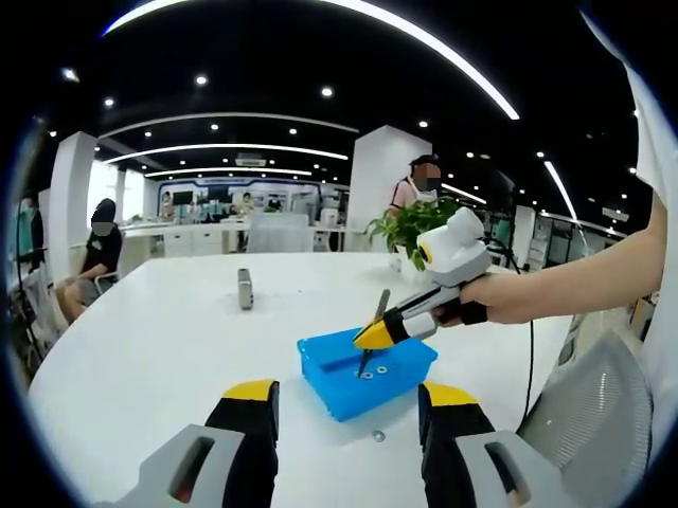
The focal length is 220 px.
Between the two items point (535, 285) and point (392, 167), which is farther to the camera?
point (392, 167)

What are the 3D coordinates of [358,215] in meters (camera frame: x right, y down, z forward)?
(0.122, -0.981, 3.625)

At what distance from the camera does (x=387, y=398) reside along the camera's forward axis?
25.2cm

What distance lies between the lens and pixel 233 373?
10.70 inches

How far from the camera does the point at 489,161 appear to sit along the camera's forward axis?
345.9 cm

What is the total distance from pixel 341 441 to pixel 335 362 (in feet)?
0.461

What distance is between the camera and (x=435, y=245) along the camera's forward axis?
0.227 m

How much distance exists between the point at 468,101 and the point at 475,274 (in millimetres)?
3145

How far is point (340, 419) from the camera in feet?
0.713

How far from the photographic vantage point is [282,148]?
171.95 inches

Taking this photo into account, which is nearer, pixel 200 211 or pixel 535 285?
pixel 535 285

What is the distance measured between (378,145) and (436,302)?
352.7cm

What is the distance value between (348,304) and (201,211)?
5316 mm

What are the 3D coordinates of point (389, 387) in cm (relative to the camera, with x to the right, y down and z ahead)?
(4.6, 13.7, 24.3)

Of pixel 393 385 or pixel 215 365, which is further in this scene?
pixel 215 365

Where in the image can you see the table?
(160, 361)

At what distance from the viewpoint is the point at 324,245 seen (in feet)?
13.646

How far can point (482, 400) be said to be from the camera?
251 millimetres
